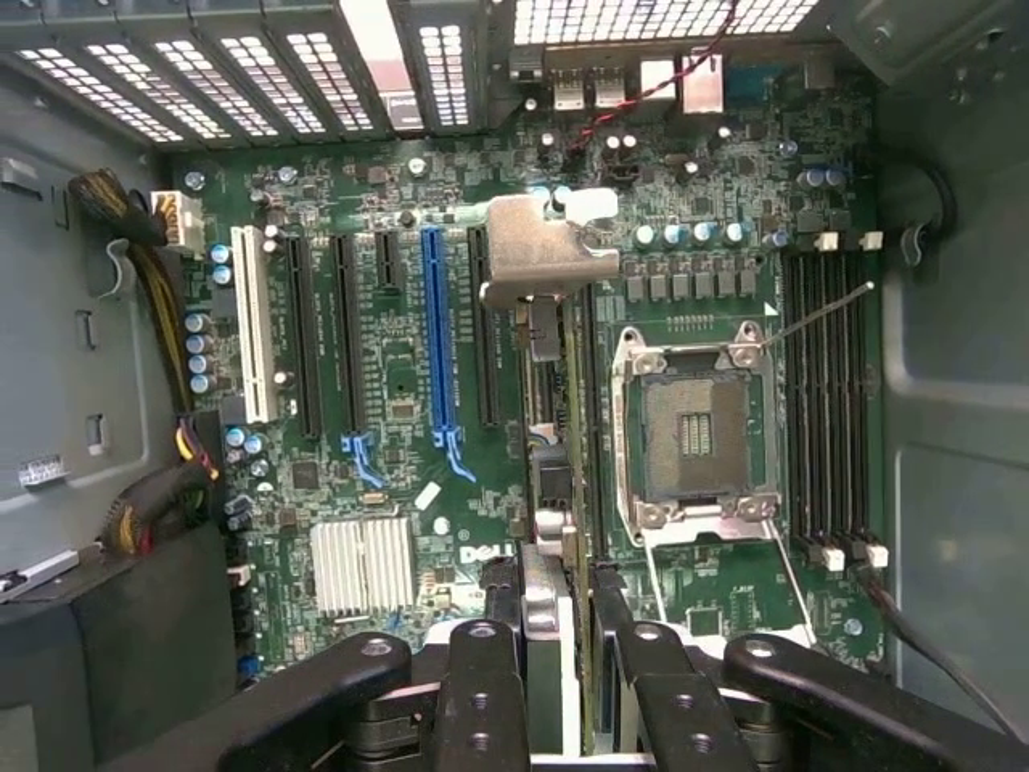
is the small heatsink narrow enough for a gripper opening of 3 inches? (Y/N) Y
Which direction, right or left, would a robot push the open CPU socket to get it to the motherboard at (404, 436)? Left
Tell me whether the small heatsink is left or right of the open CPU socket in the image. Left
